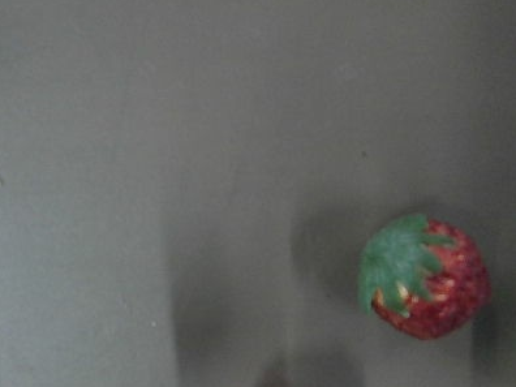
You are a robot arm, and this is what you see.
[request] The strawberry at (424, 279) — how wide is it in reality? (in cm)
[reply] 3.1 centimetres.
